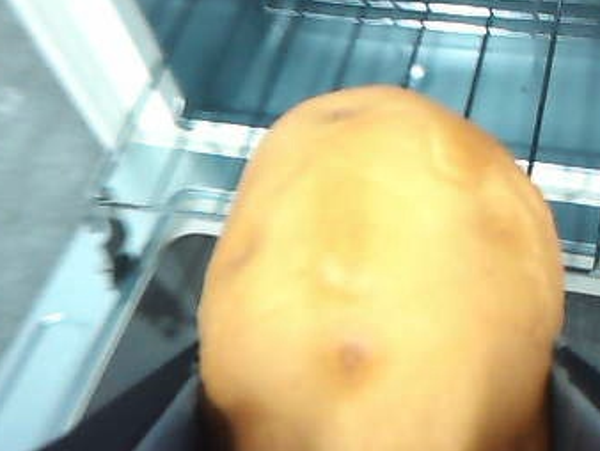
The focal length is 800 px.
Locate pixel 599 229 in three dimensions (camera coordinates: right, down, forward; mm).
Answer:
(108, 2, 281)

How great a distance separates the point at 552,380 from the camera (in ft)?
0.39

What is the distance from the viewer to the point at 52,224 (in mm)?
368

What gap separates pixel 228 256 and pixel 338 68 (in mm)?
257

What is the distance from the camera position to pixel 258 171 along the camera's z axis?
0.402 ft

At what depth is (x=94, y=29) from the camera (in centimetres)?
27.4

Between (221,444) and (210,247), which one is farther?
(210,247)

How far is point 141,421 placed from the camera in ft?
0.34

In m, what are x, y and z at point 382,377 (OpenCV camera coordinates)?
(0.010, 0.018, 0.096)

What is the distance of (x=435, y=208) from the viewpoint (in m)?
0.10

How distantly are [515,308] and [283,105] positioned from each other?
0.25 m

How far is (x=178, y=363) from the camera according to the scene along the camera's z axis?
122 mm

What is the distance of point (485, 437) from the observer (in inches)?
4.00

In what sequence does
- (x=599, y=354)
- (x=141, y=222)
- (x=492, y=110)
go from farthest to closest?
1. (x=141, y=222)
2. (x=492, y=110)
3. (x=599, y=354)

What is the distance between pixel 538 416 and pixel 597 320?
0.644 ft

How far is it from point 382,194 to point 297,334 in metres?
0.02

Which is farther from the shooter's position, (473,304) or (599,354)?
(599,354)

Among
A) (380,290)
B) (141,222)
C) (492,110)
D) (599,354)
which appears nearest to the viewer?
(380,290)

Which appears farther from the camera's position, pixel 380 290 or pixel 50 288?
pixel 50 288

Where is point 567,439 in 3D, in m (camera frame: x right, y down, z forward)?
(0.039, 0.031, 0.114)

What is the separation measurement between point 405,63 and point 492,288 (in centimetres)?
26.4

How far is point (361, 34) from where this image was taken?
36.5cm
